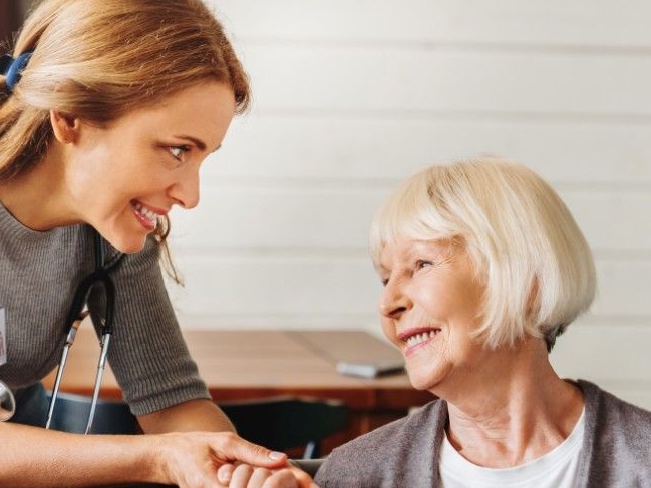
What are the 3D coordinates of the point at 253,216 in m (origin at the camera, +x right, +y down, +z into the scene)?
(-0.25, -0.09, 3.72)

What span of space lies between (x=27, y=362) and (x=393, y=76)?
2368 millimetres

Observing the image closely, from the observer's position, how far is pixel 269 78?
3691 millimetres

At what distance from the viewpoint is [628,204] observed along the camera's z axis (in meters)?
3.85

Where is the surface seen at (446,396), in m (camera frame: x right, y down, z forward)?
(0.17, 0.21, 1.52)

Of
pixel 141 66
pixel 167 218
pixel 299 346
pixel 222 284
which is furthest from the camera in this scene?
pixel 222 284

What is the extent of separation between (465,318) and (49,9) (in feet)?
2.34

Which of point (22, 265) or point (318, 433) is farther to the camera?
point (318, 433)

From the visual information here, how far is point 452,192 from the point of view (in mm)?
1548

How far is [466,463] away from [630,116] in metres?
2.60

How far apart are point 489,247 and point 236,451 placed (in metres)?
0.44

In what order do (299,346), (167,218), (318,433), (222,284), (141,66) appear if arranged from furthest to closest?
(222,284)
(299,346)
(318,433)
(167,218)
(141,66)

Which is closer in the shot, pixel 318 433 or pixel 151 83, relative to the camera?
pixel 151 83

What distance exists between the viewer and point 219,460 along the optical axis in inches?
54.0

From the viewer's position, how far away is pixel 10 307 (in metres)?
1.52

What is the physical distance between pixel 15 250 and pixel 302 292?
89.7 inches

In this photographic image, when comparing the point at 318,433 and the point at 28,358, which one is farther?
the point at 318,433

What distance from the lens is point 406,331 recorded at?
153 cm

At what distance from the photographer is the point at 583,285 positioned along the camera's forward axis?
1539 mm

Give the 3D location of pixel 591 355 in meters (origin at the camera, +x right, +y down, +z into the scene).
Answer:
(0.94, 0.39, 3.89)

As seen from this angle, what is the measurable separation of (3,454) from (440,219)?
66cm

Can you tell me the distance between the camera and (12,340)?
1.54 metres

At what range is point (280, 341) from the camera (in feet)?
10.6
